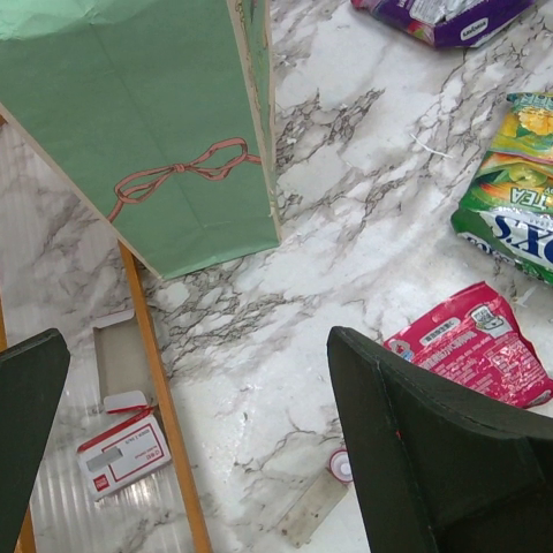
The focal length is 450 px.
the red packet at 469,340 horizontal offset from tool tip: right: 181mm
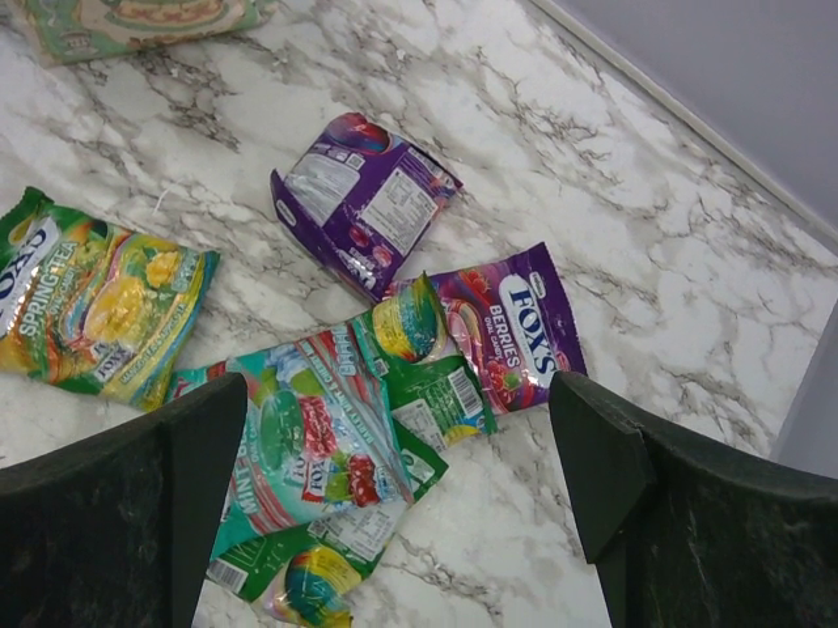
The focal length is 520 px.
the yellow-green Spring Tea snack packet at 100,297 horizontal offset from tool tip: left: 219mm
